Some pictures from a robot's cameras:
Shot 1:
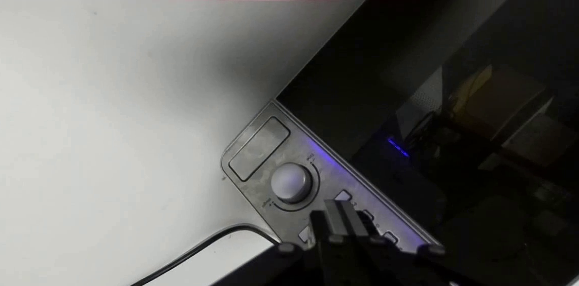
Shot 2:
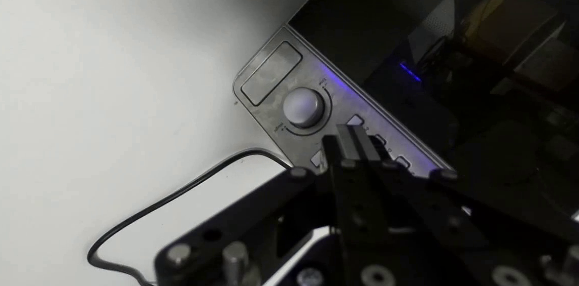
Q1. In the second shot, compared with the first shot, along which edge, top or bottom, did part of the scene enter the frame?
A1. Bottom

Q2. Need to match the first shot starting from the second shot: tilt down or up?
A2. Up

